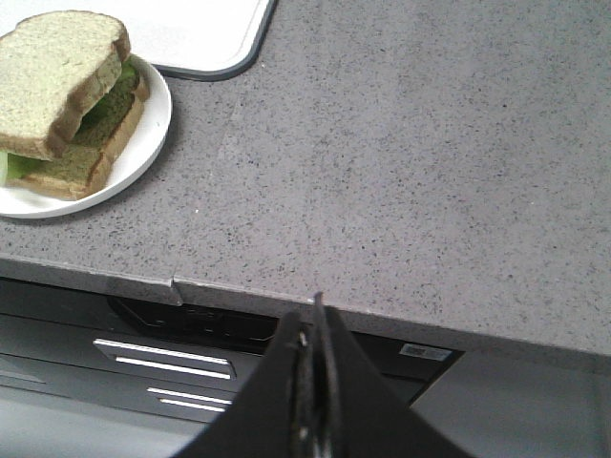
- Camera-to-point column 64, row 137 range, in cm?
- 31.0 cm
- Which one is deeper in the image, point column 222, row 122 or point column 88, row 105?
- Point column 222, row 122
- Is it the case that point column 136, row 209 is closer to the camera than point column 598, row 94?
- Yes
